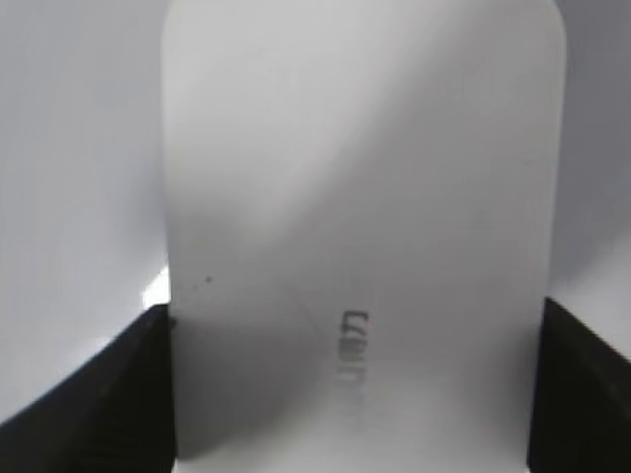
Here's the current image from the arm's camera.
The eraser at <361, 177> appears at a camera distance of 0.10 metres.
The spot at pixel <567, 234> appears at a camera distance of 0.16 metres.
The spot at pixel <491, 255> appears at a camera distance of 0.10 metres.
The spot at pixel <79, 222> appears at a camera distance of 0.17 metres.
The spot at pixel <72, 421> appears at a camera distance of 0.08 metres.
